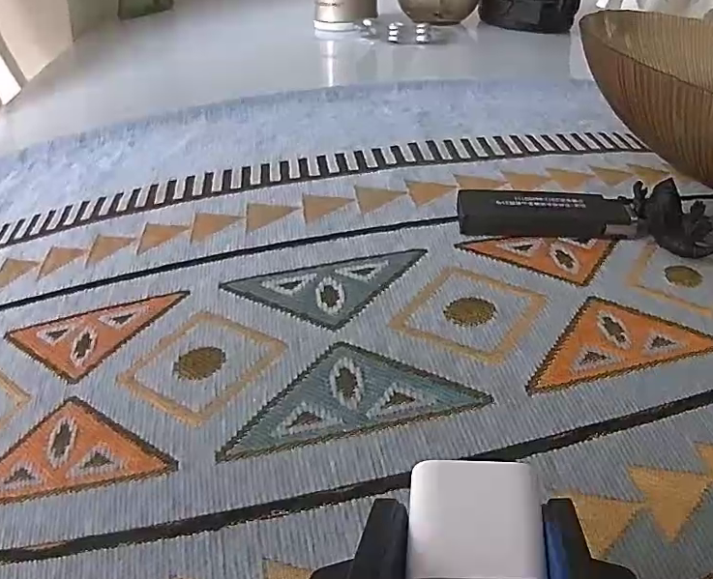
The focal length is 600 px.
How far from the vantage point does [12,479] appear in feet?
0.538

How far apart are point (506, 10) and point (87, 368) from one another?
1.889 feet

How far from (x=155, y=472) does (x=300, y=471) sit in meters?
0.045

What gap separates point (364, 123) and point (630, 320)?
8.61 inches

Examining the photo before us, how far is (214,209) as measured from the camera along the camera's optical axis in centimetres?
28.6

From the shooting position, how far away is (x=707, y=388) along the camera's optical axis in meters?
0.175

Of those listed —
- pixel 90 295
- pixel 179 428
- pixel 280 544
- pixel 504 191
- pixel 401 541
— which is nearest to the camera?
pixel 401 541

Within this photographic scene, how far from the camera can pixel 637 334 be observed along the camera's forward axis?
0.653 feet

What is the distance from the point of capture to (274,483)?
160mm

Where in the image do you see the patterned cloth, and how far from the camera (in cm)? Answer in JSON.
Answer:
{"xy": [108, 260], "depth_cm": 25.8}

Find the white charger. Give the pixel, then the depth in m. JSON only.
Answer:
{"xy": [473, 545], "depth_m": 0.098}

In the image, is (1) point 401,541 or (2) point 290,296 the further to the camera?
(2) point 290,296

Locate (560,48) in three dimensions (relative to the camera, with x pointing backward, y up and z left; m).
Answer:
(-0.539, 0.248, -0.193)

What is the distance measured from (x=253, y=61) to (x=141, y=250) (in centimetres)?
30.6

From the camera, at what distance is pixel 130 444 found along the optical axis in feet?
0.570

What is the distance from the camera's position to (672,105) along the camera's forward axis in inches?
9.33

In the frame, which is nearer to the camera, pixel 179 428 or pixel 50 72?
pixel 179 428

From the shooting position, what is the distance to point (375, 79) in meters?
0.436

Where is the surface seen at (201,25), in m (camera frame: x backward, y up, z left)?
(-0.679, 0.330, 0.204)
